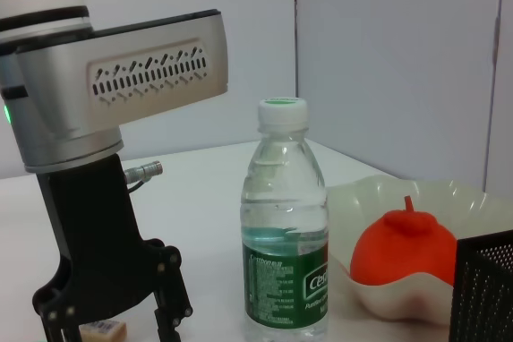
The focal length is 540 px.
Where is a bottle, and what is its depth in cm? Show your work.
Pixel: (285, 237)
Edge pixels: (241, 231), (327, 228)
Span in pixels = √((327 - 241)² + (231 - 228)²) = 86 px
True span ≈ 5.7 cm
Distance = focal length · true span / span in pixels = 540 · 5.7 / 86 = 35.8 cm
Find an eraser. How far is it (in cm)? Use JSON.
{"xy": [105, 337], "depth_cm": 38.8}
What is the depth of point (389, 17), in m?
0.70
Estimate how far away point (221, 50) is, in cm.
29.2
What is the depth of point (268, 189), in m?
0.35
